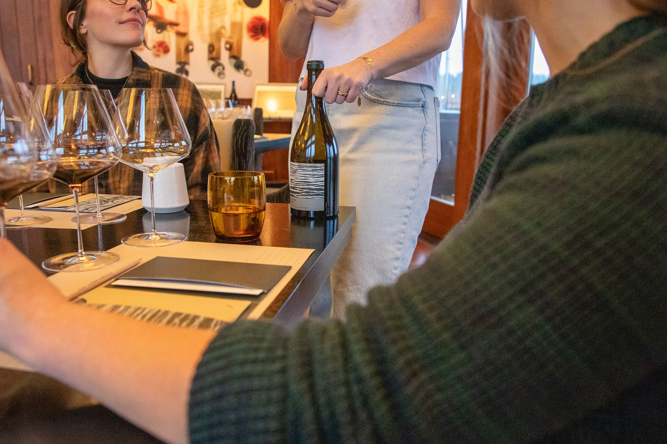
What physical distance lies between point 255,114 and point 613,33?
9.09 feet

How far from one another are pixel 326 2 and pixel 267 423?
114 centimetres

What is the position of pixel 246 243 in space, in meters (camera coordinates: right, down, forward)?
(-0.15, 0.04, 0.89)

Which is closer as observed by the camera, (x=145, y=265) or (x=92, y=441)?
(x=92, y=441)

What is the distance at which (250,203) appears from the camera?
89cm

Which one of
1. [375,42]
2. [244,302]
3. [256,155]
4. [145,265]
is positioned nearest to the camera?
[244,302]

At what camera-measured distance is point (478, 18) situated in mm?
1047

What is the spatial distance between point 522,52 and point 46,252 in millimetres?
1935

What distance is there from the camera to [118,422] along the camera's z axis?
414 mm

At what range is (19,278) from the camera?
0.43 meters

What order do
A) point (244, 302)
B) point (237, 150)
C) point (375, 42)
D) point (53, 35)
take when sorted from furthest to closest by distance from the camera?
1. point (53, 35)
2. point (237, 150)
3. point (375, 42)
4. point (244, 302)

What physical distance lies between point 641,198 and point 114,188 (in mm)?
1613

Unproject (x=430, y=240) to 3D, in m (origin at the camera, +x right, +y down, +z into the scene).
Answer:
(0.69, 0.14, 3.81)

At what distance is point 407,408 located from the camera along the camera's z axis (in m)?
0.36

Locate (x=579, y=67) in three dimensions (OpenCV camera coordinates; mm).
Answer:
(224, -141, 494)

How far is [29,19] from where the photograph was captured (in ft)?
16.0

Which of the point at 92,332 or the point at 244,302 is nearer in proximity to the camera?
the point at 92,332

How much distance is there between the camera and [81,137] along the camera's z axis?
0.80 meters

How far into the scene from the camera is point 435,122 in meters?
1.50

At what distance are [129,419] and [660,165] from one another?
42 centimetres

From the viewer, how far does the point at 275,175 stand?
17.5 ft

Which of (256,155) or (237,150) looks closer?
(237,150)

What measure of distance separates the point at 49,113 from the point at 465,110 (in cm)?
316
